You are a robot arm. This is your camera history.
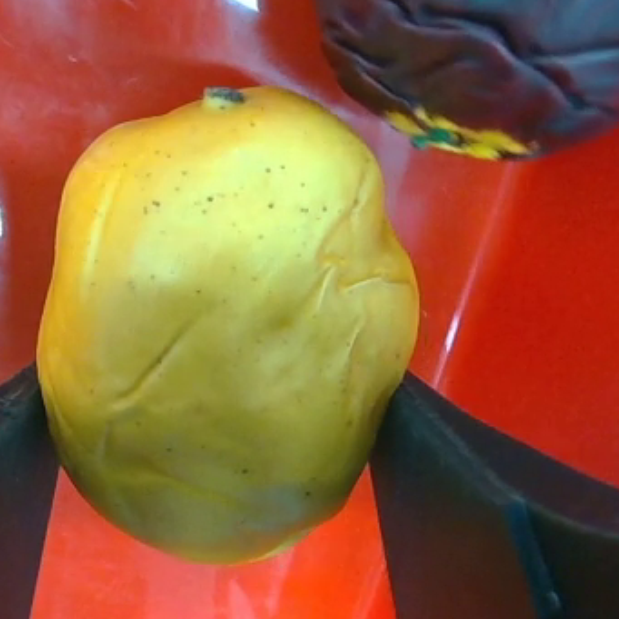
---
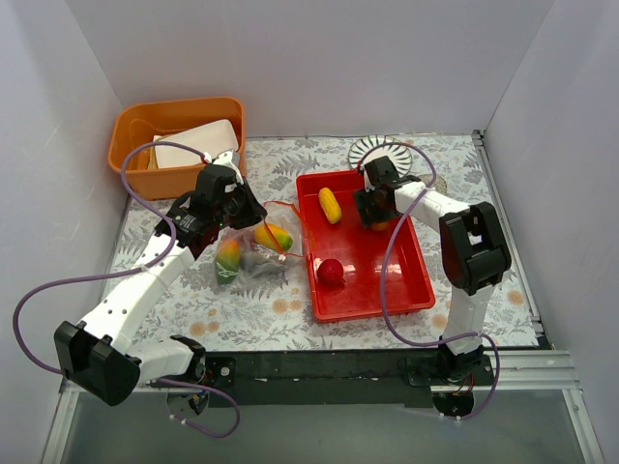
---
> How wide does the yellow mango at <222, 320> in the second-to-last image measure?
It's about 5.9 centimeters across.
